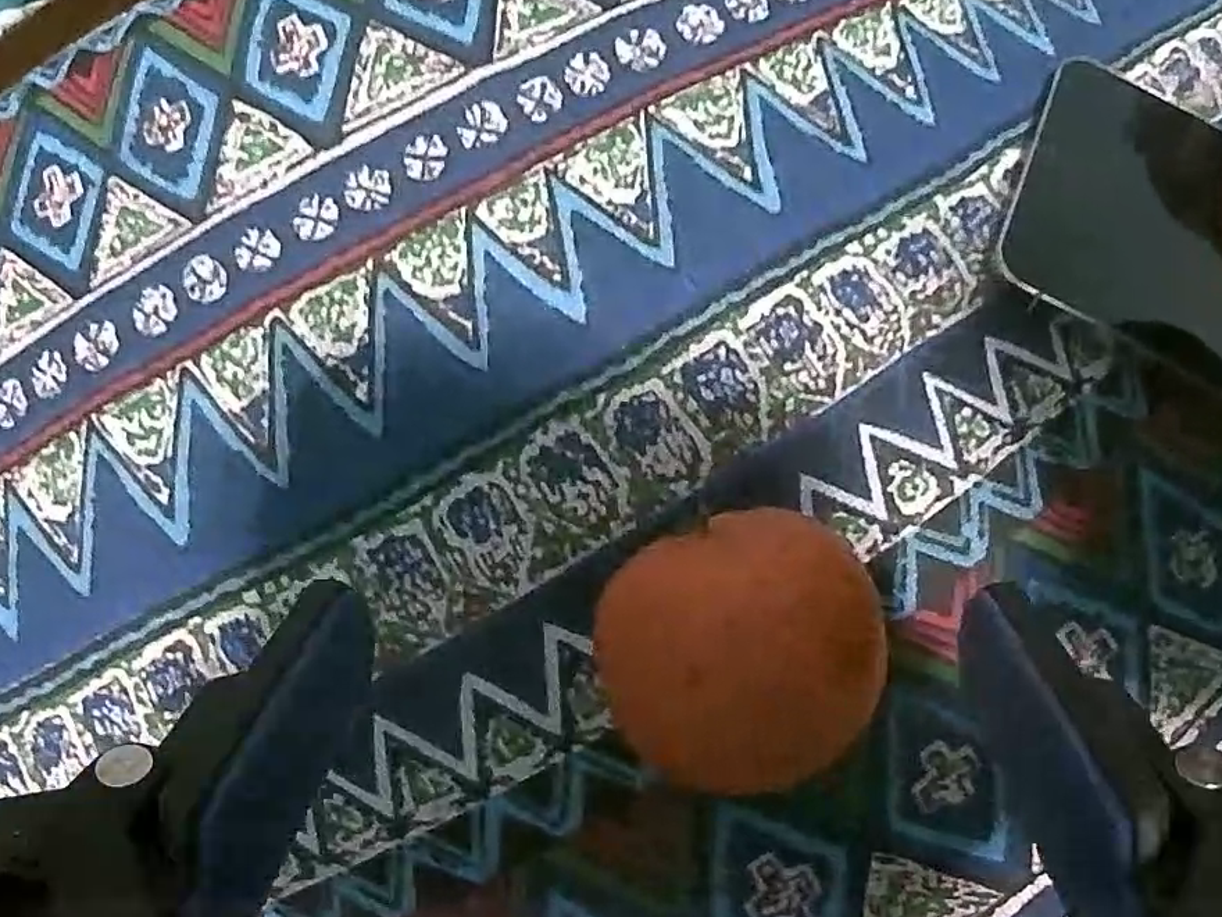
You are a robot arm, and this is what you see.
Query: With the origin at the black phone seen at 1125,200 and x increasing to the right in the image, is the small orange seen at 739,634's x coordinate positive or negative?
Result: negative
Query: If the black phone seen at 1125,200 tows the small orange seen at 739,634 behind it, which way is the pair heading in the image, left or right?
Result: right
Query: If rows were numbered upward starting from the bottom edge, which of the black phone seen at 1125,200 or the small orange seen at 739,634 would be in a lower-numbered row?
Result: the small orange
